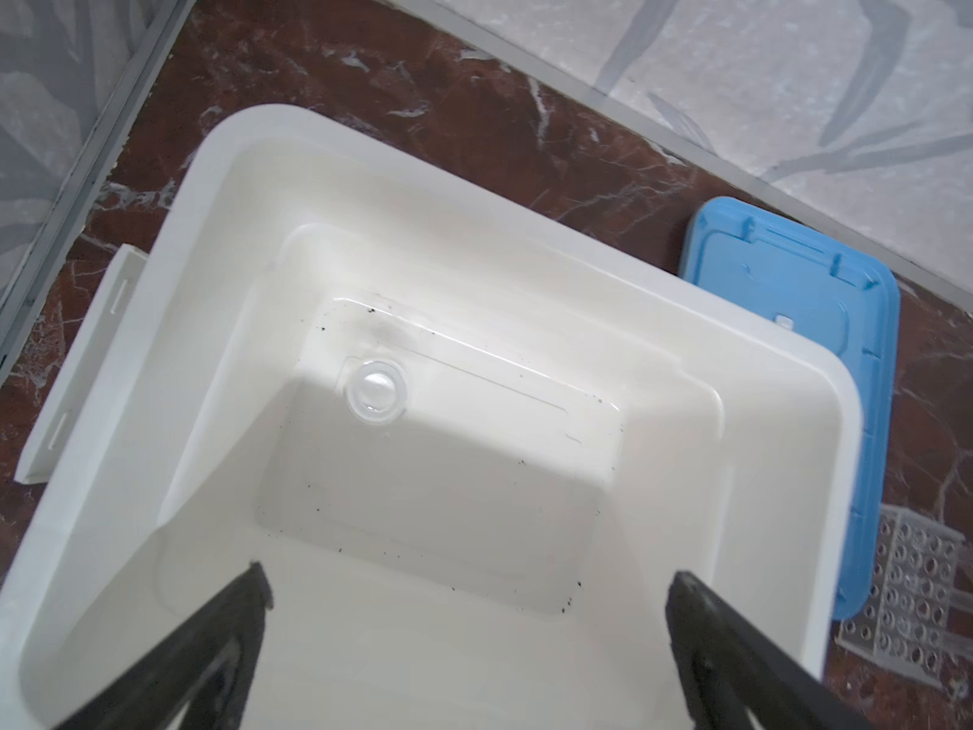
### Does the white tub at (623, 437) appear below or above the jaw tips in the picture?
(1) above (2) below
1

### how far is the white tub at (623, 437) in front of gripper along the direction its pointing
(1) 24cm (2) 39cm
1

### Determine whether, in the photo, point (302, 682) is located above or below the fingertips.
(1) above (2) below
2

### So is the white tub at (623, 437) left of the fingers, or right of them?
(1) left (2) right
2

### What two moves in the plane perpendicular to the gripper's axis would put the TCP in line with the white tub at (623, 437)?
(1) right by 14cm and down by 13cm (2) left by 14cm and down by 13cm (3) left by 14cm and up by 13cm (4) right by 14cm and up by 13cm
1

